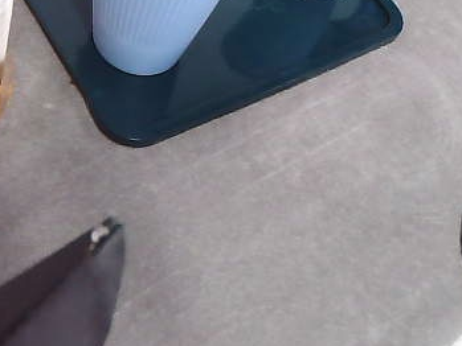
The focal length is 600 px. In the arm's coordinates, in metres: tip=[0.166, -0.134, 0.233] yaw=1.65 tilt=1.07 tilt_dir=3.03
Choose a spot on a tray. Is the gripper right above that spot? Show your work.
Tray: pixel (268, 37)
Going straight down, the gripper lands: below the image
Gap right in the image ≈ 0.048 m
Gap up in the image ≈ 0.250 m
Image right, in the arm's axes = (cos(yaw), sin(yaw)) = (cos(1.65), sin(1.65)) = (-0.079, 0.997)
Image up, in the arm's axes = (-sin(yaw), cos(yaw)) = (-0.997, -0.079)
Move = gap right · image right + gap up · image up = 0.048 · (-0.079, 0.997) + 0.250 · (-0.997, -0.079) = (-0.253, 0.028) m
New position = tip + move = (0.166, -0.134) + (-0.253, 0.028) = (-0.087, -0.106) m
Length of the move = √((-0.253)² + 0.028²) = 0.255 m
Lined up (within 0.02 m)? 0.255 ≥ 0.02, so no
